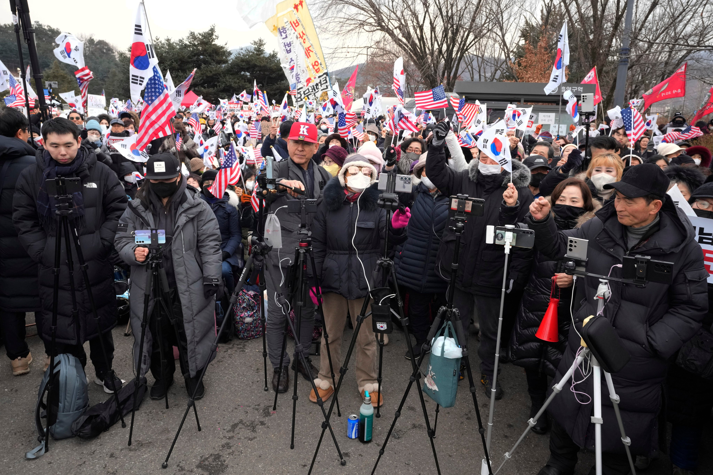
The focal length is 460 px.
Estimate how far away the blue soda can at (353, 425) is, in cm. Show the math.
Opposite edges: (353, 414), (352, 438)
Real size: about 18.8 cm
Size in pixels = sqrt((353 - 352)^2 + (438 - 414)^2) = 24 px
Depth = focal length * real size / size in pixels = 460 * 18.8 / 24 = 360.3 cm
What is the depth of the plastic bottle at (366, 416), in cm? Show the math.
Opposite edges: (367, 390), (364, 442)
Real size: about 39.4 cm
Size in pixels = sqrt((367 - 364)^2 + (442 - 390)^2) = 52 px
Depth = focal length * real size / size in pixels = 460 * 39.4 / 52 = 348.5 cm
